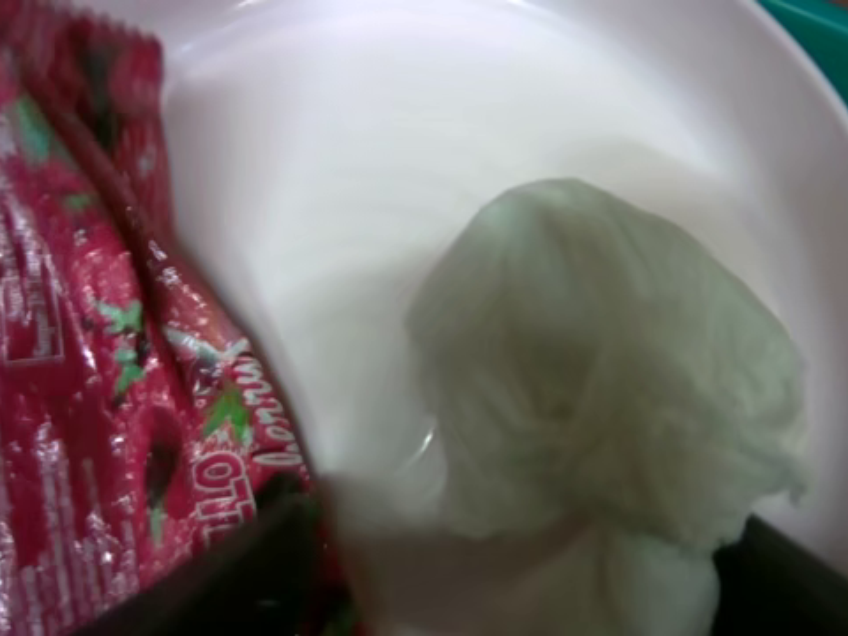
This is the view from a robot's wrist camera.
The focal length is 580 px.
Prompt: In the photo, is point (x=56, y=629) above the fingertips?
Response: Nope.

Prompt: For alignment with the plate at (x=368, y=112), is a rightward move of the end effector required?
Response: Nope.

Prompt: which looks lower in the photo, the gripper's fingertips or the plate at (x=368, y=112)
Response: The gripper's fingertips.

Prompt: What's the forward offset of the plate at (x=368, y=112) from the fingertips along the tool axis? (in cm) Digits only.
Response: 4

